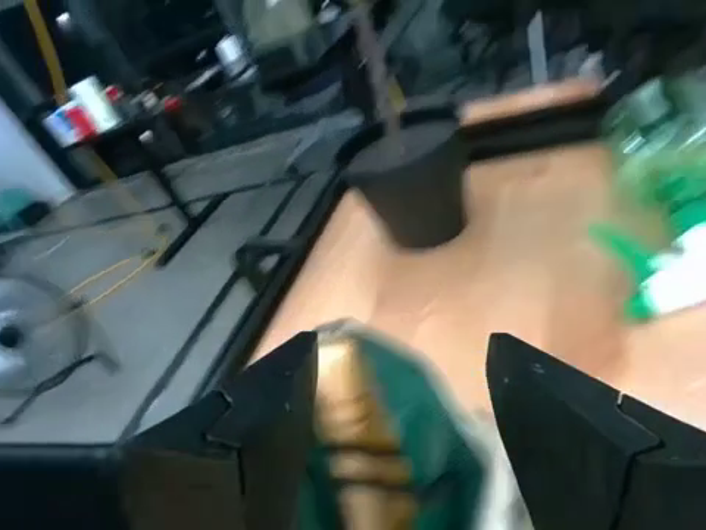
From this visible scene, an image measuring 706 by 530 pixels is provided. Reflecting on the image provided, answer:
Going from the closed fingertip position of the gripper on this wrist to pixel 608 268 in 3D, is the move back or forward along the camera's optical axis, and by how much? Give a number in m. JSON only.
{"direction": "forward", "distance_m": 0.233}

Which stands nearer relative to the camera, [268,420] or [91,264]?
[268,420]

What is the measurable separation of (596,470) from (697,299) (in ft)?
0.94

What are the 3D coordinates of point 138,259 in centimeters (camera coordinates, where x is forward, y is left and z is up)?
(284.1, 127.6, 3.1)

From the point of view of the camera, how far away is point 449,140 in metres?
0.38

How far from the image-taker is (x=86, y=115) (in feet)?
7.08

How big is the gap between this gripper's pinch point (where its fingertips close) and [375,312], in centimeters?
29.2

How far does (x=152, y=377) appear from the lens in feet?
6.20

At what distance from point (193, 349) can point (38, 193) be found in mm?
3333

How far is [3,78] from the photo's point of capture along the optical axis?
12.655ft

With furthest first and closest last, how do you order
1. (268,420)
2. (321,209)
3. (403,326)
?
(321,209) > (403,326) > (268,420)

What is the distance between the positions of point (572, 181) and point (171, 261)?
2544mm

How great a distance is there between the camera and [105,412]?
182.7cm

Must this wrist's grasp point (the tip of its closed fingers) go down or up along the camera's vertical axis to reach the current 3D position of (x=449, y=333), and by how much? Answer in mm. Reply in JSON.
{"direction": "down", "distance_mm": 31}

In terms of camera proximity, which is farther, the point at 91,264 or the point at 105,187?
the point at 105,187

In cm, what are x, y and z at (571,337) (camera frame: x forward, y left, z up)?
(30.9, -14.3, -4.8)

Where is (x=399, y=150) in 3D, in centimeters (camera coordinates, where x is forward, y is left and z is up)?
(41.5, -4.0, 9.9)

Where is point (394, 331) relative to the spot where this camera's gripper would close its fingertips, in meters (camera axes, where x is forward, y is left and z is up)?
(0.265, -0.022, -0.033)

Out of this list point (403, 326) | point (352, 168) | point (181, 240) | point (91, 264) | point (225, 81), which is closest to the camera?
point (403, 326)

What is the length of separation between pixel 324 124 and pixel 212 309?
1.61m

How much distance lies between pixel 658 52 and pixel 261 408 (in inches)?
19.88

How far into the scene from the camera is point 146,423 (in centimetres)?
168.7

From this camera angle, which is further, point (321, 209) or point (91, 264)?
point (91, 264)

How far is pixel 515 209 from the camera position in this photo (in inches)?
17.36

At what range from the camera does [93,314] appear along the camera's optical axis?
252.0 centimetres

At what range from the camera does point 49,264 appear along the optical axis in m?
3.37

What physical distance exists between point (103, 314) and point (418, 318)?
2.51m
